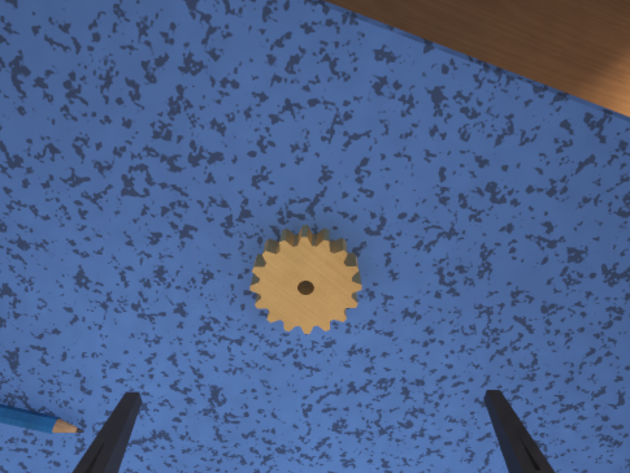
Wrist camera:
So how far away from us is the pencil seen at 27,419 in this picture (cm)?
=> 26.6 centimetres
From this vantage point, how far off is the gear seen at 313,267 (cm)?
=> 21.6 centimetres
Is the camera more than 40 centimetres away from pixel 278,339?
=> nope
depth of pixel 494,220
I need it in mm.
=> 220 millimetres
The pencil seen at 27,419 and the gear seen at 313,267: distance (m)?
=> 0.196 metres
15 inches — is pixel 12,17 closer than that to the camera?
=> yep
